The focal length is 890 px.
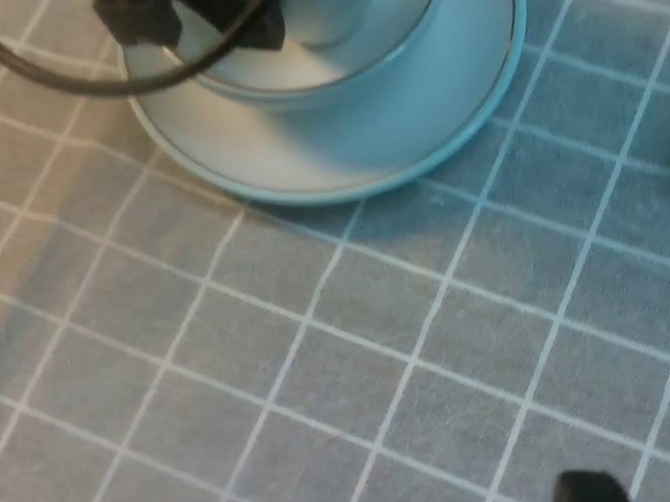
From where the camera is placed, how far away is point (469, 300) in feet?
1.20

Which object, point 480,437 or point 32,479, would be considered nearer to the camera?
point 480,437

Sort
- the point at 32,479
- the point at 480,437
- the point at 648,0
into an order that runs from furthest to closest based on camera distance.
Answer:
the point at 648,0, the point at 32,479, the point at 480,437

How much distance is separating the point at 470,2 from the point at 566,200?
4.01 inches

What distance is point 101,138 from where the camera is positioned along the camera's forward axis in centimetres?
42.4

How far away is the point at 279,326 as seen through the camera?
37.5 centimetres

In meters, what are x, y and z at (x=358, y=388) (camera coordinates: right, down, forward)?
(0.010, 0.056, 0.360)

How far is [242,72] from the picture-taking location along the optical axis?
37.5 cm

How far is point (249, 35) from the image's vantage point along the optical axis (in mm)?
341

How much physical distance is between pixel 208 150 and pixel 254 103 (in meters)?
0.04

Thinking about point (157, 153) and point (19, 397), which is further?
point (157, 153)

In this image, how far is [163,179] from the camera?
0.41 meters

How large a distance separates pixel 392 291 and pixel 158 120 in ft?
0.42

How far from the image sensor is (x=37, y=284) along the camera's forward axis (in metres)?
0.40

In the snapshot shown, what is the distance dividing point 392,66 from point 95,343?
170 mm

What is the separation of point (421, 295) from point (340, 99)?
0.284 ft

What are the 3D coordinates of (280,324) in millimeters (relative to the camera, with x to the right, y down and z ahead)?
(-23, 31, 376)

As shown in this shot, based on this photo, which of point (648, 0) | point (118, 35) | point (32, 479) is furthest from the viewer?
point (648, 0)

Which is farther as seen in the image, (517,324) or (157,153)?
(157,153)

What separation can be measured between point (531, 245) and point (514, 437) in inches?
3.21

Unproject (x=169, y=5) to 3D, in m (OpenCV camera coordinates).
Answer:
(-0.054, -0.081, 0.306)

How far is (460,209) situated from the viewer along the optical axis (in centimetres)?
38.2

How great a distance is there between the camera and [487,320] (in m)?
0.36
